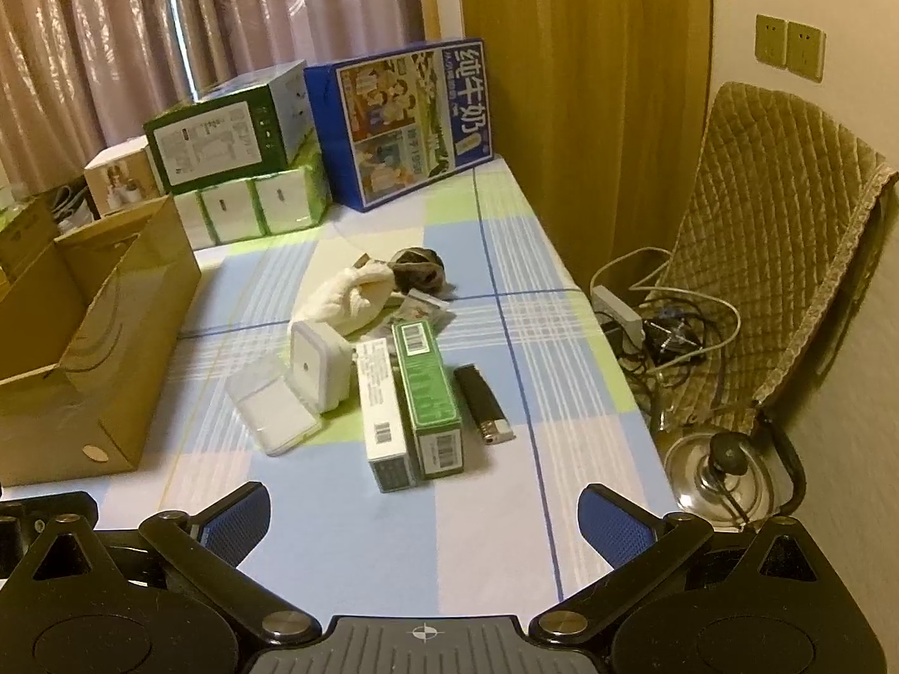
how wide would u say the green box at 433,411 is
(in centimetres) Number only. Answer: 3.1
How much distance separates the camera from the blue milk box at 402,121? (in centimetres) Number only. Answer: 61.9
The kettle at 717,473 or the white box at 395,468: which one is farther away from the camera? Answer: kettle
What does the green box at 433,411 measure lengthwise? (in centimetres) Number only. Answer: 12.1
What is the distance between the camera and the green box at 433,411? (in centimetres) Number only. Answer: 30.3
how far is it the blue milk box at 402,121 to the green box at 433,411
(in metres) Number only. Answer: 0.505
